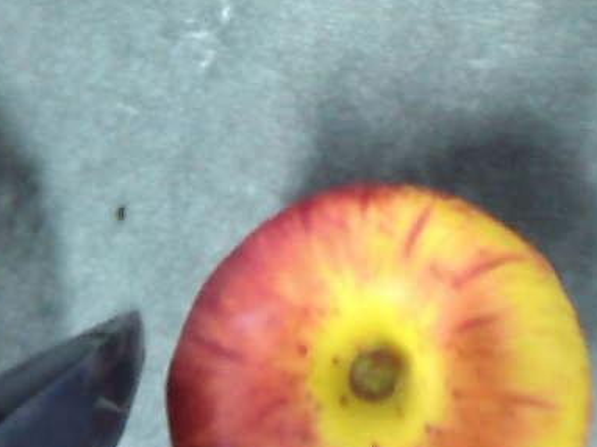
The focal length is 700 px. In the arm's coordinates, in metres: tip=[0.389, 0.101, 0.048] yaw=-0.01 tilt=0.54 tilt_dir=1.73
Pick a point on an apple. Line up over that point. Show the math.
Apple: at (382, 358)
Where the gripper would land: (391, 329)
Offset right in the image ≈ 0.002 m
Offset up in the image ≈ -0.003 m
Image right, in the arm's axes = (cos(yaw), sin(yaw)) = (cos(-0.01), sin(-0.01)) = (1.000, -0.010)
Image up, in the arm's axes = (-sin(yaw), cos(yaw)) = (0.010, 1.000)
Move = offset right × image right + offset up × image up = 0.002 × (1.000, -0.010) + (-0.003) × (0.010, 1.000) = (0.002, -0.003) m
Goal = tip + move = (0.389, 0.101) + (0.002, -0.003) = (0.391, 0.098) m
Length of the move = √(0.002² + (-0.003)²) = 0.004 m
Already lined up (within 0.02 m)? 0.004 < 0.02, so yes
